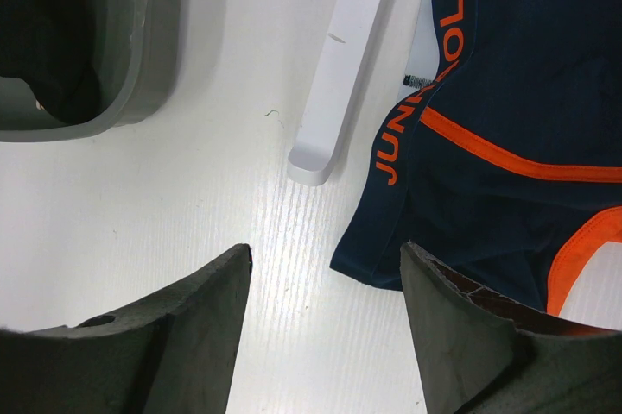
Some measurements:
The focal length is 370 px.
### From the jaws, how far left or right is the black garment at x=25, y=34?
Left by 21.0 cm.

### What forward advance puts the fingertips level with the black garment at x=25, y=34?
17.7 cm.

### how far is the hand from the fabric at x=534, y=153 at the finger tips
14.6 cm.

